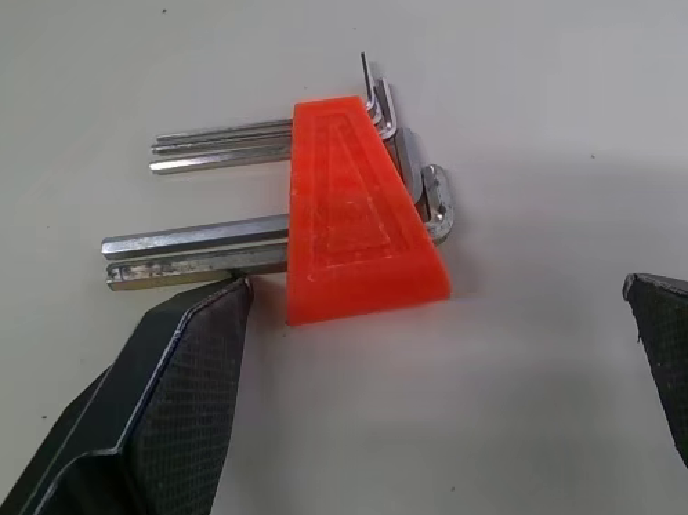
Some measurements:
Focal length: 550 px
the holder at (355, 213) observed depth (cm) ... 10
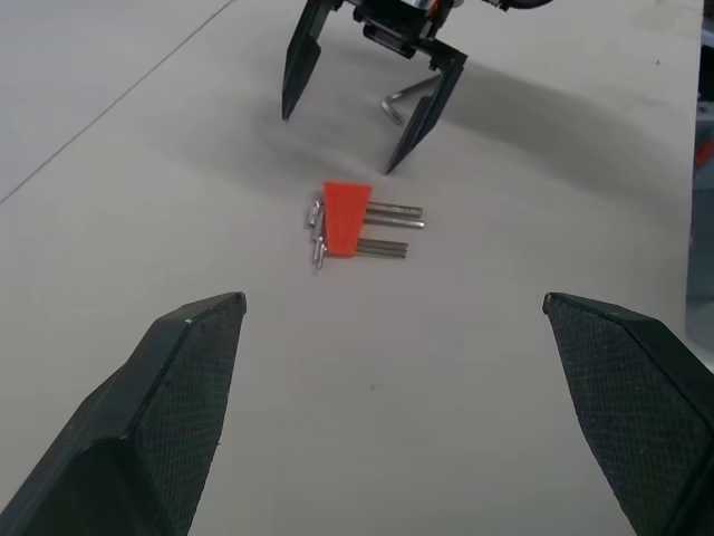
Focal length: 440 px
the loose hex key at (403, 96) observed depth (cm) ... 32
